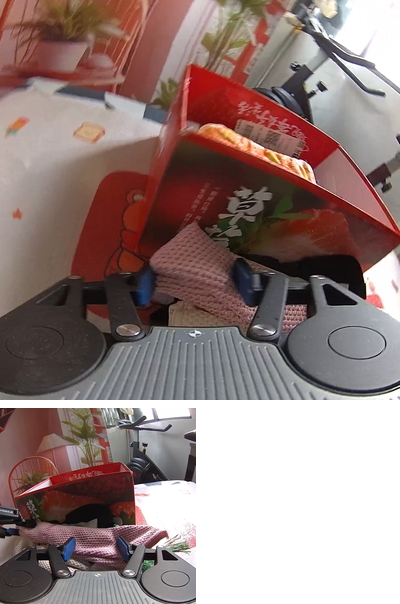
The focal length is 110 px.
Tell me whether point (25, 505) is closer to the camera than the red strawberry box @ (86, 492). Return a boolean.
false
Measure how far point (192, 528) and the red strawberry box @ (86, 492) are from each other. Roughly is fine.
25 cm
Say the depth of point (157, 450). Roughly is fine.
101 cm
